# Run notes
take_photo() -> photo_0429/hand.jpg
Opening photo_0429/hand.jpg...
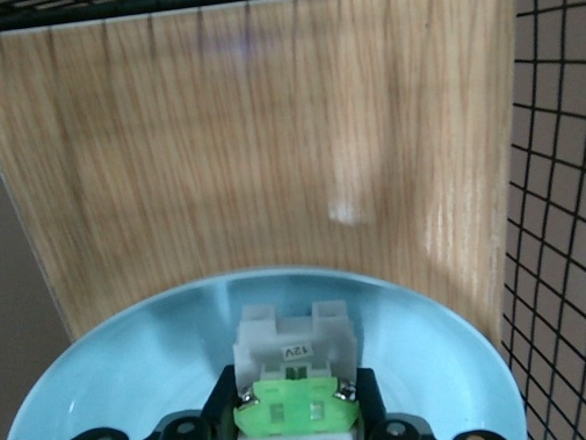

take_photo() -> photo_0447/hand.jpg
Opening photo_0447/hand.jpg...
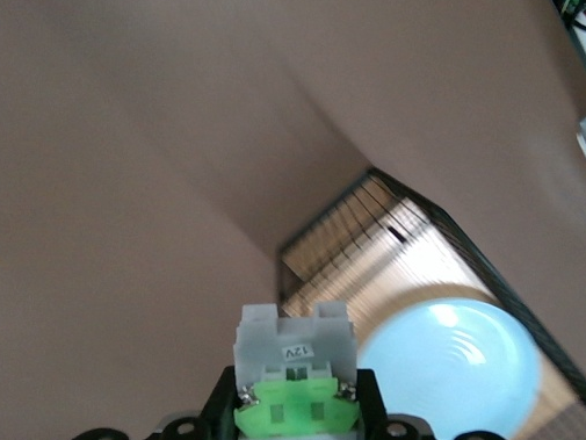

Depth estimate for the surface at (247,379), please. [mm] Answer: 135
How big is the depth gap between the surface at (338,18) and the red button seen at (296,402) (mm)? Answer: 372
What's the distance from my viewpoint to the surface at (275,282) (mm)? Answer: 570
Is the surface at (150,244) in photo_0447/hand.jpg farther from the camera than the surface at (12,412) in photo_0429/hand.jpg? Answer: yep
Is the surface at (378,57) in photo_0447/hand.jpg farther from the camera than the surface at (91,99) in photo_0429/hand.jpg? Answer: yep
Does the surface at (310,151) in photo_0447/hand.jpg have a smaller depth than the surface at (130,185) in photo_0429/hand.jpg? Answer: nope
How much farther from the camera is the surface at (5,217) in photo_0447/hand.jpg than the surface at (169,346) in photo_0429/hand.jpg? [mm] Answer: 389
